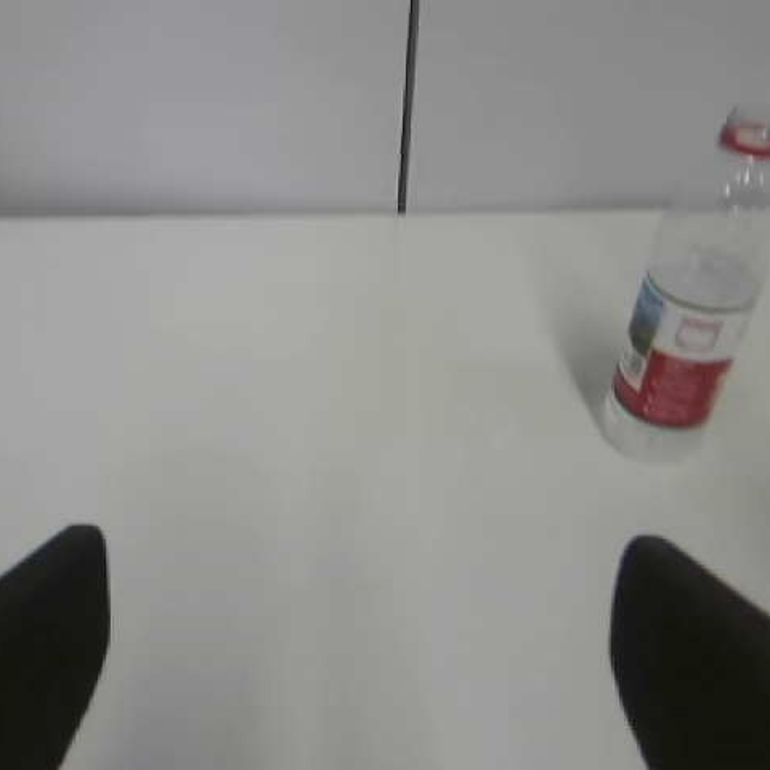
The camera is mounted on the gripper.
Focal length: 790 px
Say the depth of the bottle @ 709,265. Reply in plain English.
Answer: The range from the camera to the bottle @ 709,265 is 42.8 centimeters.
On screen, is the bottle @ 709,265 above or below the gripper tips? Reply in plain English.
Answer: In the frame, the bottle @ 709,265 is above the gripper tips.
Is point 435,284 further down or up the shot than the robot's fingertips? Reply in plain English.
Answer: In the shot, point 435,284 appears further up.
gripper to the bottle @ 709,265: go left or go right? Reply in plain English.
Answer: With respect to the fingers, the bottle @ 709,265 is located on the right.
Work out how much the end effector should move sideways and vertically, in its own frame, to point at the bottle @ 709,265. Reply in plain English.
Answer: To center the bottle @ 709,265 on the tool axis, the gripper moves 18.7 centimeters right and 3.5 centimeters down.
